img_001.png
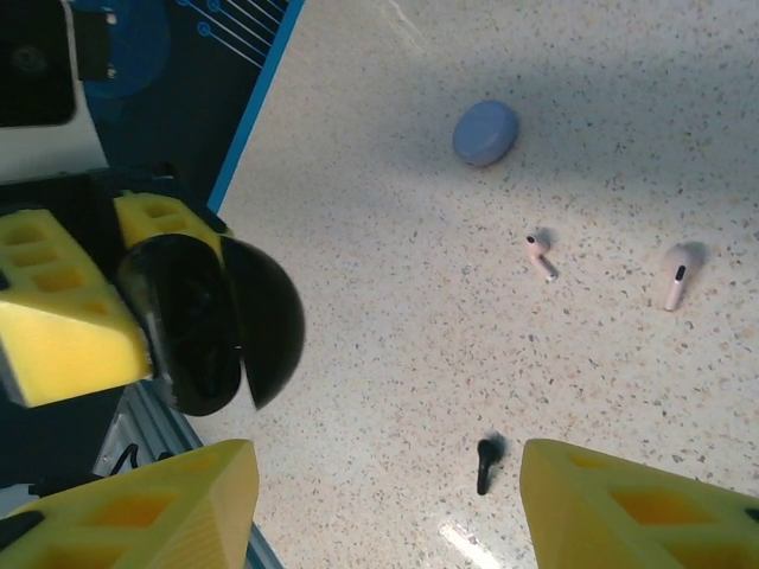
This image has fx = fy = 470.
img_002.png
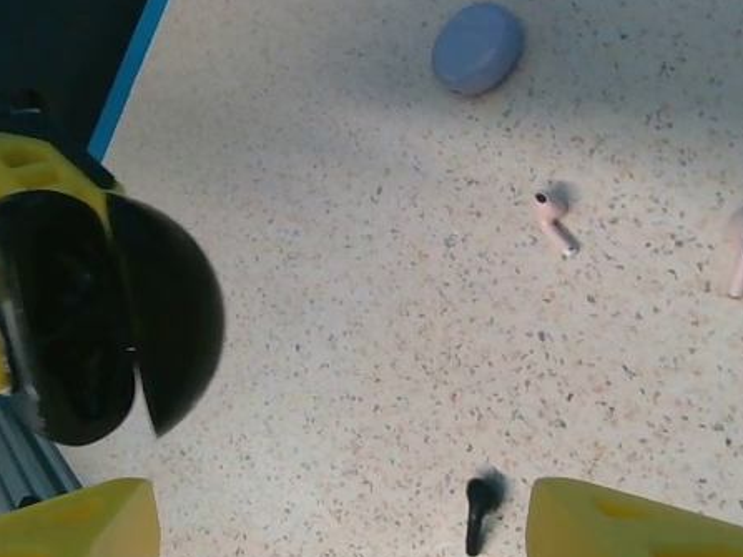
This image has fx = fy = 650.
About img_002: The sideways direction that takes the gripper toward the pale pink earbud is right.
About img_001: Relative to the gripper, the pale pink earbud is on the right.
